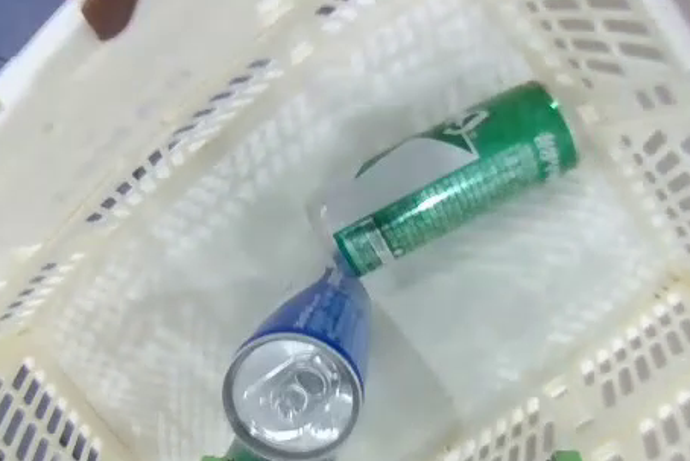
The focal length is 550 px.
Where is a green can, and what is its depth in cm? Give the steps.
Position in the image: (458, 178)
Endpoints: (424, 132), (470, 220)
Size in pixels = √((470 - 424)² + (220 - 132)²) = 99 px
True size ≈ 4.9 cm
Depth = focal length × true size / size in pixels = 550 × 4.9 / 99 = 27.2 cm
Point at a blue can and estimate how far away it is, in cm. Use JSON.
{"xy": [298, 368], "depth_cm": 18.9}
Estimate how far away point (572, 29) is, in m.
0.219
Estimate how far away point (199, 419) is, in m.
0.344
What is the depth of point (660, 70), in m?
0.177
